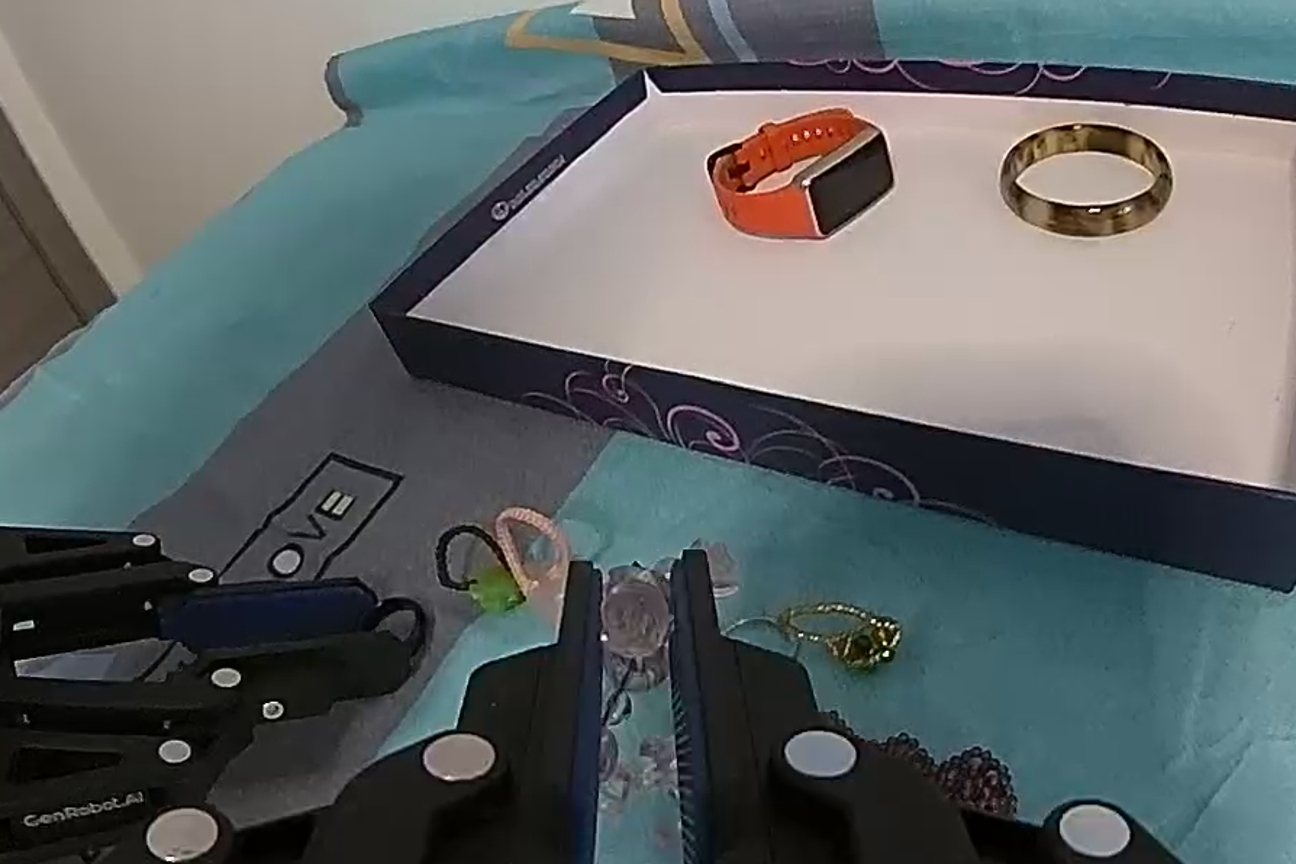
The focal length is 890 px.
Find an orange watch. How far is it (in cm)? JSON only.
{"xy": [851, 174], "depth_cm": 29.5}
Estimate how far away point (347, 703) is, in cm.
21.5
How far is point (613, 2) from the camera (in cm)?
47.2
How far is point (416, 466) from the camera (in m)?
0.283
